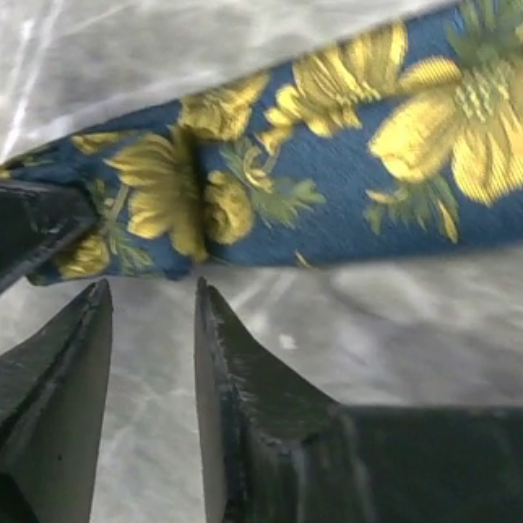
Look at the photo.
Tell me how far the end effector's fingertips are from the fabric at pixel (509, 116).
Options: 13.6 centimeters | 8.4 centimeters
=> 8.4 centimeters
